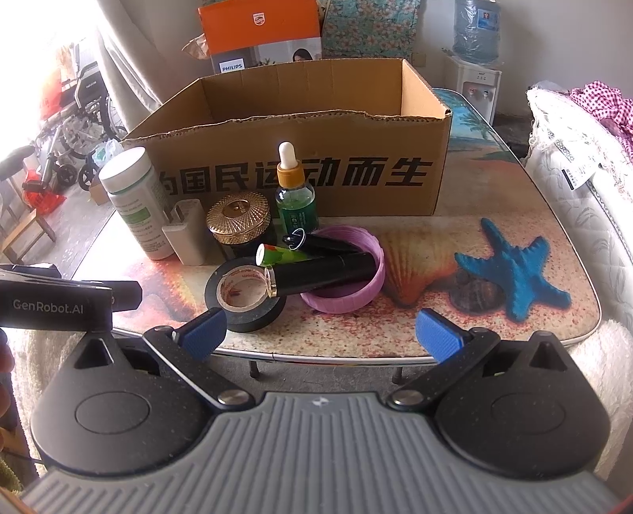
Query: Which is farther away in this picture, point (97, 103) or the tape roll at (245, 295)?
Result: Point (97, 103)
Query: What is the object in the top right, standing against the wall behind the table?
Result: A water dispenser
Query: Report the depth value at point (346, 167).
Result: 10.0 in
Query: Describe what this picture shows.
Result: A robot gripper faces a beach-patterned table holding an open cardboard box and a cluster of small items, including bottles, tape rolls and a dark cylinder, in a room with a water dispenser and a bed.
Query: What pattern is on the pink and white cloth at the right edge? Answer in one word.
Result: Checkered
